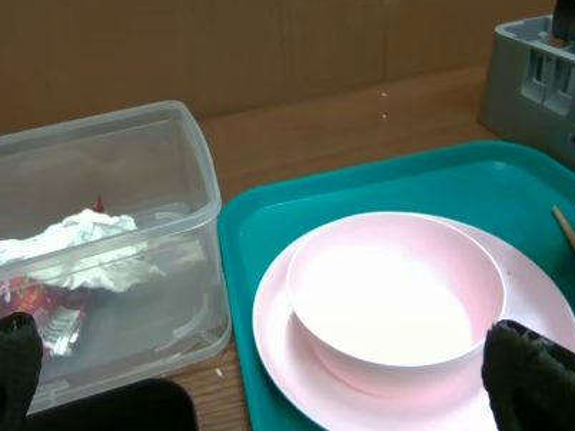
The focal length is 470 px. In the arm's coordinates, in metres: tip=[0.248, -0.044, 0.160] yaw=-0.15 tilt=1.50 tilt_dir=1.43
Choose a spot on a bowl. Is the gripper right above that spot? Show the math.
Bowl: at (395, 282)
Going straight down, the gripper lands: below the picture
Error right in the picture ~ 0.073 m
Error up in the picture ~ 0.169 m
Picture right, in the arm's axes = (cos(yaw), sin(yaw)) = (cos(-0.15), sin(-0.15)) = (0.989, -0.149)
Picture up, in the arm's axes = (-sin(yaw), cos(yaw)) = (0.149, 0.989)
Move = error right * picture right + error up * picture up = 0.073 * (0.989, -0.149) + 0.169 * (0.149, 0.989) = (0.097, 0.156) m
New position = tip + move = (0.248, -0.044) + (0.097, 0.156) = (0.345, 0.112) m
Distance to move = sqrt(0.097**2 + 0.156**2) = 0.184 m
Lined up (within 0.02 m)? 0.184 >= 0.02, so no
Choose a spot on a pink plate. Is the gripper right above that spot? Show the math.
Pink plate: at (341, 408)
Going straight down, the gripper lands: below the picture
Error right in the picture ~ 0.025 m
Error up in the picture ~ 0.084 m
Picture right, in the arm's axes = (cos(yaw), sin(yaw)) = (cos(-0.15), sin(-0.15)) = (0.989, -0.149)
Picture up, in the arm's axes = (-sin(yaw), cos(yaw)) = (0.149, 0.989)
Move = error right * picture right + error up * picture up = 0.025 * (0.989, -0.149) + 0.084 * (0.149, 0.989) = (0.037, 0.079) m
New position = tip + move = (0.248, -0.044) + (0.037, 0.079) = (0.285, 0.035) m
Distance to move = sqrt(0.037**2 + 0.079**2) = 0.087 m
Lined up (within 0.02 m)? 0.087 >= 0.02, so no
